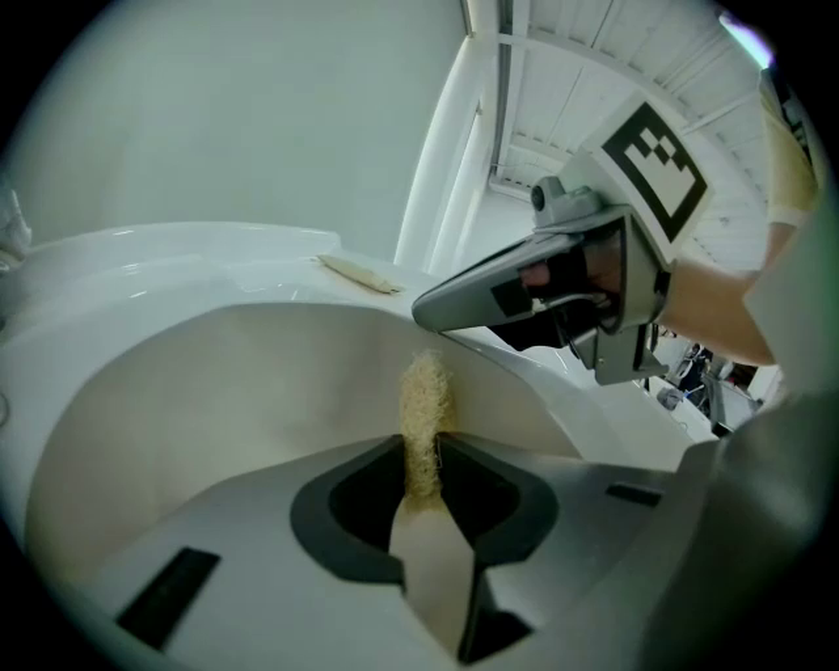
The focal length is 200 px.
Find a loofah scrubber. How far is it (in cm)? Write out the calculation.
Pixel: (422, 400)
Edge pixels: (400, 429), (446, 429)
Apparent size = 446 - 400 = 46 px
True size ≈ 2.5 cm
Depth = focal length · true size / apparent size = 200 · 2.5 / 46 = 10.9 cm
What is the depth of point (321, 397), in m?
0.149
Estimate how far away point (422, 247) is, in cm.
114.1
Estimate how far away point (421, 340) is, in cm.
14.4
